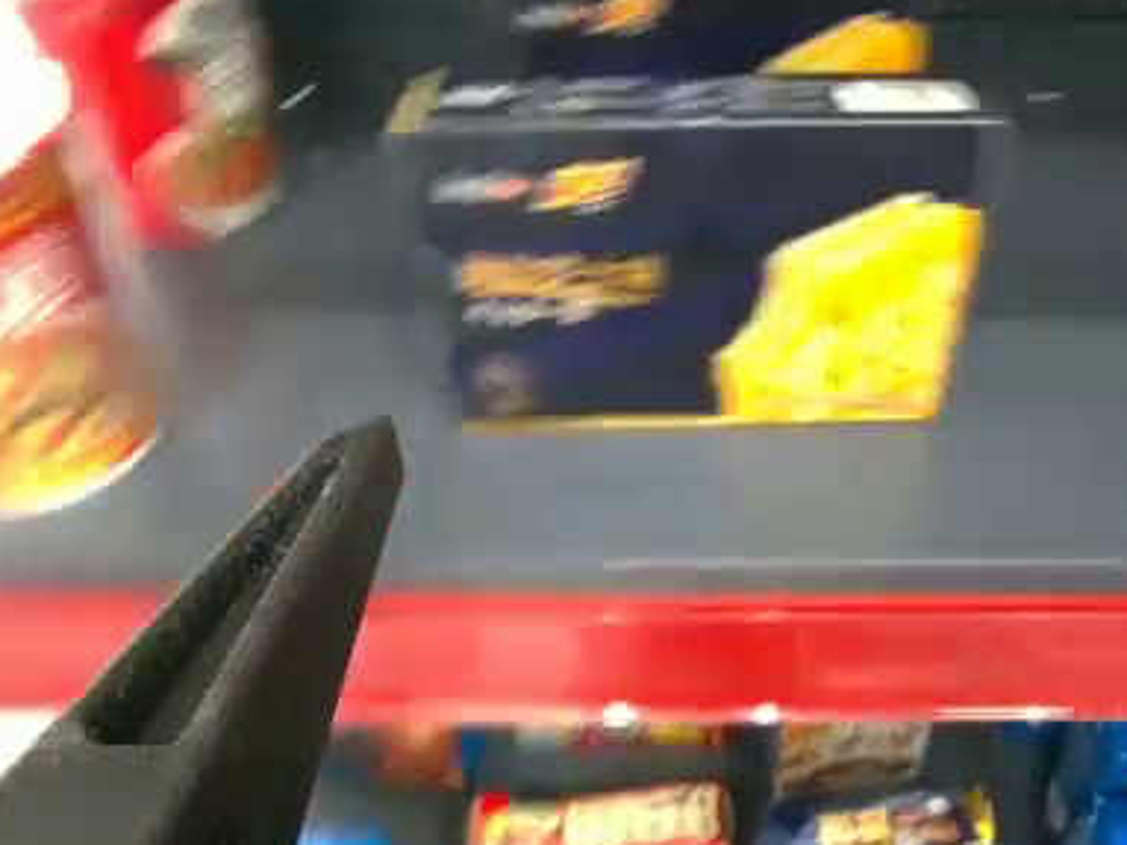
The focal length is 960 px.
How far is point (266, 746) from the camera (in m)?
0.086
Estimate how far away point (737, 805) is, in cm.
63.2
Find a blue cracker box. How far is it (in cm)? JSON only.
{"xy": [707, 237], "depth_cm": 27.3}
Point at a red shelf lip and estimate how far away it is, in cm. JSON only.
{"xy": [472, 658], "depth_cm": 28.2}
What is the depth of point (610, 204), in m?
0.267
